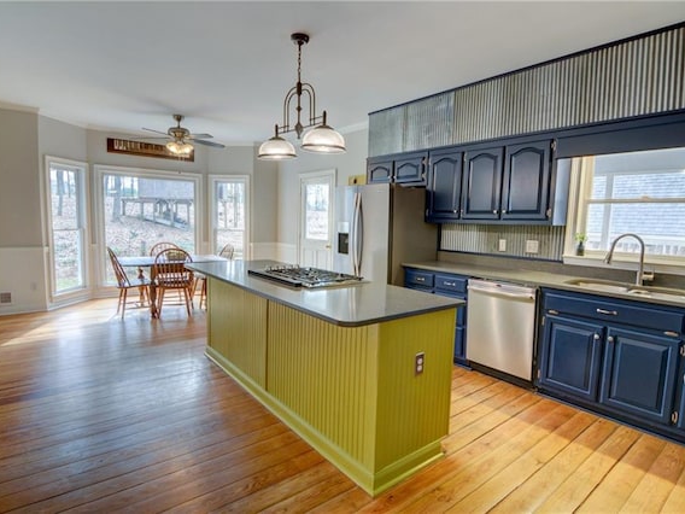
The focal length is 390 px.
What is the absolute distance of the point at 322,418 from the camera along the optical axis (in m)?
2.28

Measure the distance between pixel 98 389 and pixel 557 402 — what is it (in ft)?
11.5

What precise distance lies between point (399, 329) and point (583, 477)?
131 centimetres

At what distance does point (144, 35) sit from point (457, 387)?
3.59 m

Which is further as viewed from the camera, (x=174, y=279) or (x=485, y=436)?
(x=174, y=279)

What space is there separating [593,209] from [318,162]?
3919 millimetres

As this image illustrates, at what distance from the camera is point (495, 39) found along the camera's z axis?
2.81 meters

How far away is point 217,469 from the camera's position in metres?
2.09

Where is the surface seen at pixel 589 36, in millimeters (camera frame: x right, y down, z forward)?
(1715, -1531, 2725)

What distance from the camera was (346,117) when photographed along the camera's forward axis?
16.5 ft

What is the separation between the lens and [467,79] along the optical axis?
3.61 metres

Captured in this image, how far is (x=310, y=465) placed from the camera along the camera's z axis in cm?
216

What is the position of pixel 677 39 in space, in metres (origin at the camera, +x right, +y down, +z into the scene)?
(2.17, -1.41, 2.55)

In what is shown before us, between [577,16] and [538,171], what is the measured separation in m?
1.15

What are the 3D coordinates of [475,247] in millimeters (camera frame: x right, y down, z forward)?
(1385, -94, 4060)

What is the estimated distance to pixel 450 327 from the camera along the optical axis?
2244 mm

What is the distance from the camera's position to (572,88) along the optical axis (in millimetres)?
3044

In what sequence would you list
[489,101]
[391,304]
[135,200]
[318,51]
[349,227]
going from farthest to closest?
1. [135,200]
2. [349,227]
3. [489,101]
4. [318,51]
5. [391,304]

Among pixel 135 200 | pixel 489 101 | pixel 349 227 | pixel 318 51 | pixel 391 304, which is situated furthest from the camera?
pixel 135 200

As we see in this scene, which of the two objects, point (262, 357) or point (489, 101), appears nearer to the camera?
point (262, 357)

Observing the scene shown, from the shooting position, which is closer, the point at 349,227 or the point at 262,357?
the point at 262,357

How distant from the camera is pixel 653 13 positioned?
7.94 ft

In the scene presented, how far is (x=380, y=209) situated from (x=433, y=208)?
60 centimetres
